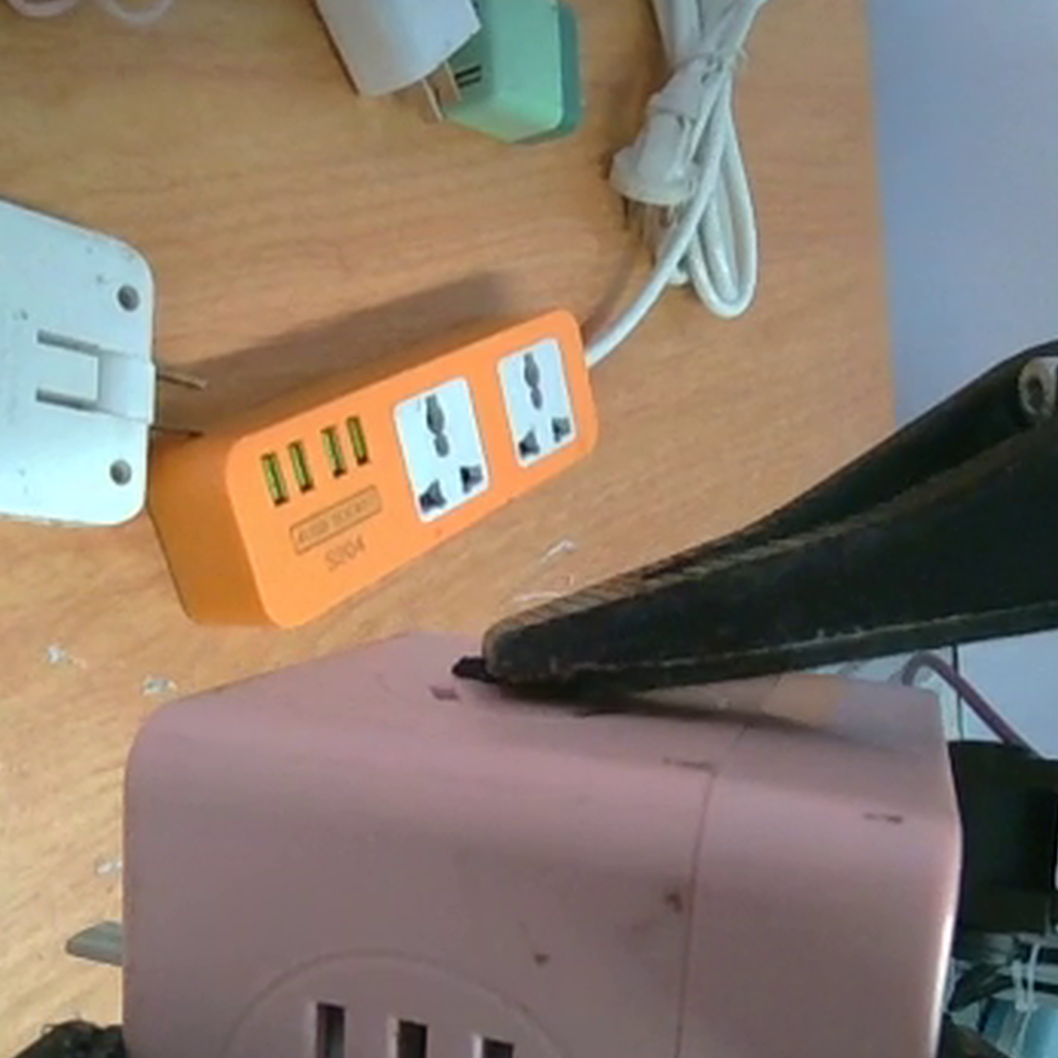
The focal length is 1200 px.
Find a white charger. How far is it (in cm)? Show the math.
Position in the image: (19, 309)
Edge pixels: (15, 517), (29, 213)
Size in the image = sqrt((29 - 15)**2 + (517 - 213)**2) = 304 px
Physical size ~ 6.4 cm
Depth = focal length * physical size / size in the image = 1200 * 6.4 / 304 = 25.3 cm
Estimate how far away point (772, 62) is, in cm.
55.7
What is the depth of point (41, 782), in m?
0.28
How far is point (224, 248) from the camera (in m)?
0.31
